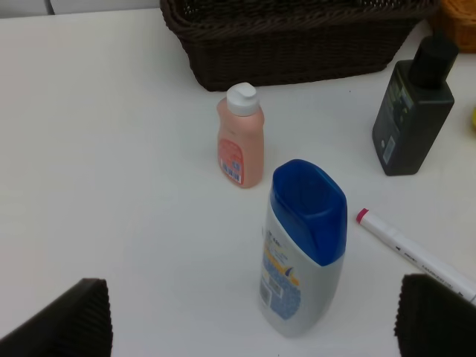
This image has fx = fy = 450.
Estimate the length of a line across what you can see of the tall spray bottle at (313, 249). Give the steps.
Actual size ≈ 5.4 cm
Edges: (263, 246), (344, 251)
Size in the image = √((344 − 263)² + (251 − 246)²) = 81 px
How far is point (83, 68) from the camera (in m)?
0.554
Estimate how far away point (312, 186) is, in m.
0.255
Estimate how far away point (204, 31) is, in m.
0.445
